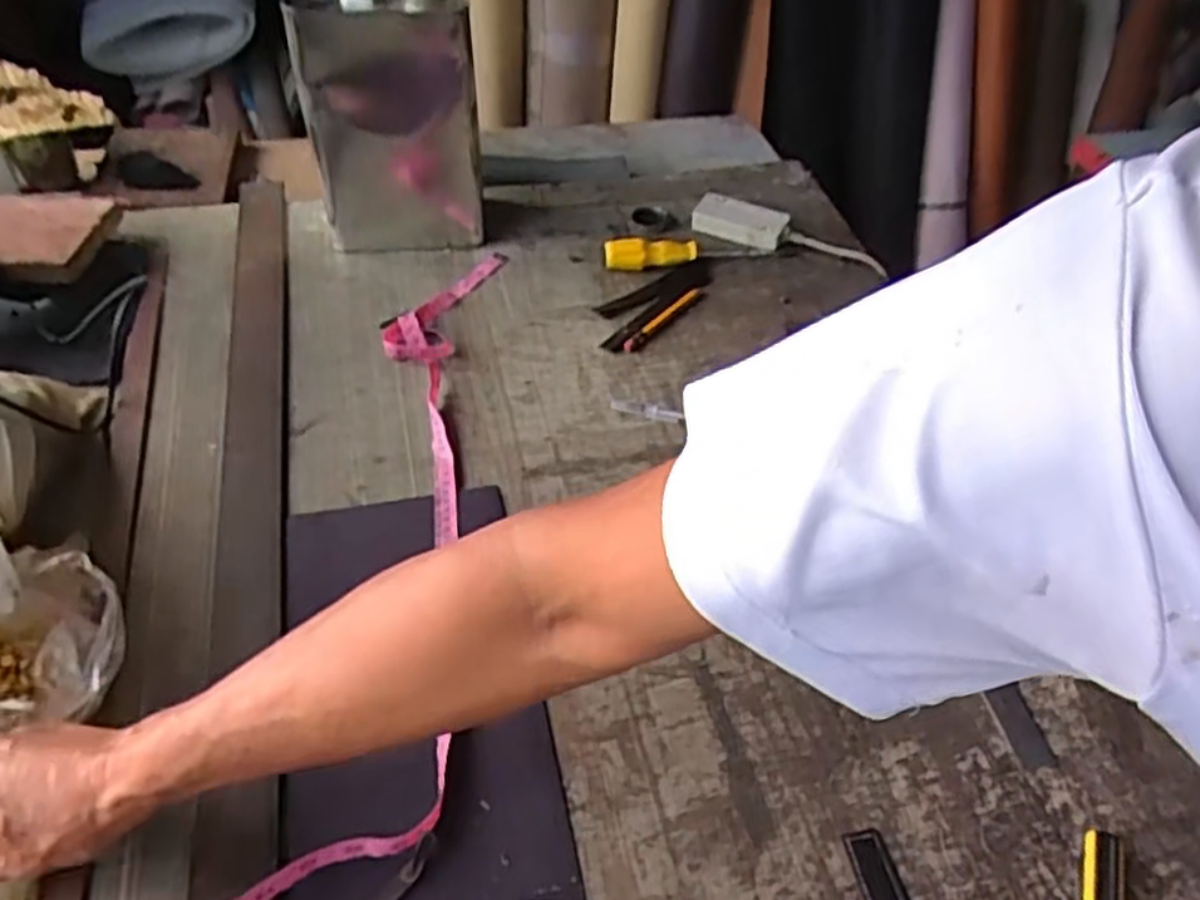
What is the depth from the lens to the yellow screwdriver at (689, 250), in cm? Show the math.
Edges: (603, 254), (772, 254)
Physical size across the view ~ 17.6 cm
Size in the image = 772 - 603 = 169 px
Focal length ~ 900 px
Depth = focal length * physical size / size in the image = 900 * 17.6 / 169 = 93.7 cm
